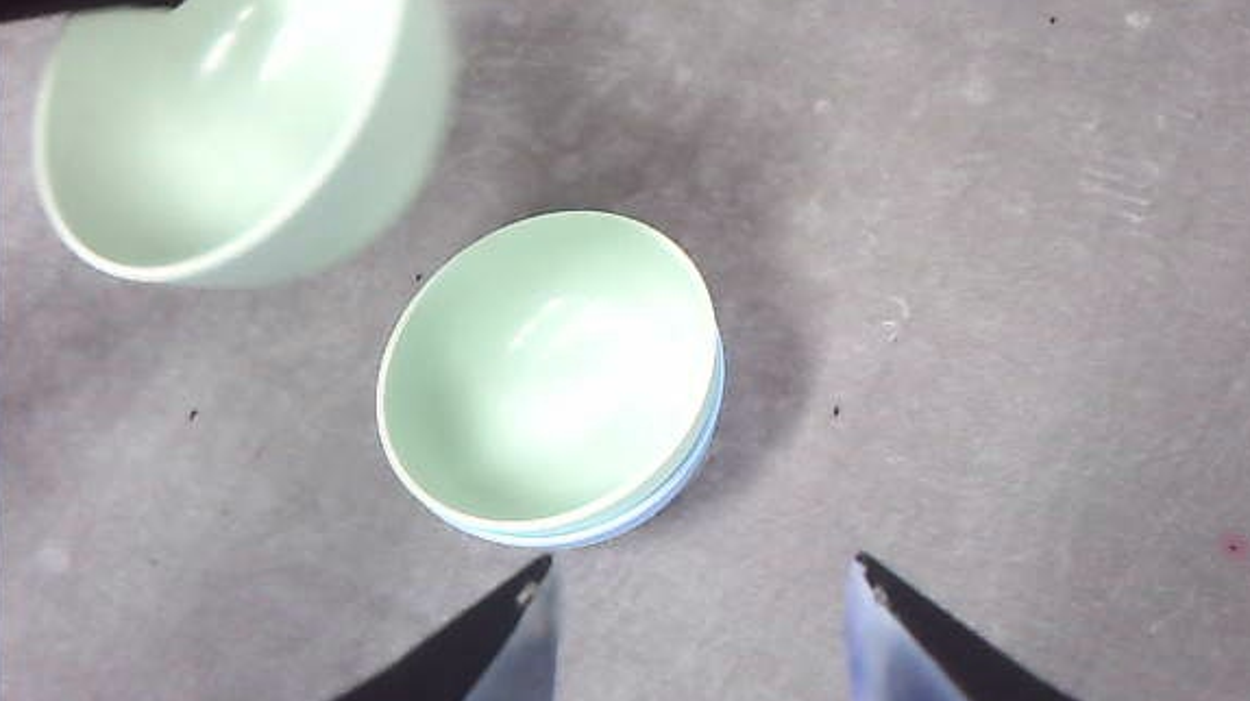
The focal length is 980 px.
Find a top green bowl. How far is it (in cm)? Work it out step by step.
Location: (231, 138)
Opposite edges: (46, 78), (449, 78)
Apparent size = 449 - 46 = 403 px
True size ≈ 13.9 cm
Depth = focal length · true size / apparent size = 980 · 13.9 / 403 = 33.8 cm
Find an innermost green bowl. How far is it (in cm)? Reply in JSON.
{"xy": [545, 377], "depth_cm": 44.0}
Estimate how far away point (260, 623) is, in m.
0.415
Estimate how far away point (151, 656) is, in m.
0.415
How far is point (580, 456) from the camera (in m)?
0.422
